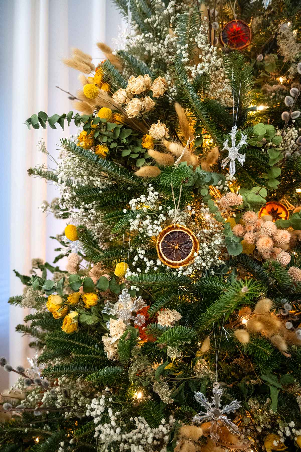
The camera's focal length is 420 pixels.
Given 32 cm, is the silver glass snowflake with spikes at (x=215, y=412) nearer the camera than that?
No.
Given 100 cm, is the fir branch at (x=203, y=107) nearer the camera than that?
Yes.
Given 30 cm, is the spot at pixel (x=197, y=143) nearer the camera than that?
No.
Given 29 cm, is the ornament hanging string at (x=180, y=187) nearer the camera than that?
No.
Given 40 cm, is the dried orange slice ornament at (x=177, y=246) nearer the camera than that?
No.
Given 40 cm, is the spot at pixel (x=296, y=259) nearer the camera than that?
No.
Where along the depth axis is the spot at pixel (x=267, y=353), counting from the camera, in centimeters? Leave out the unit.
54.4
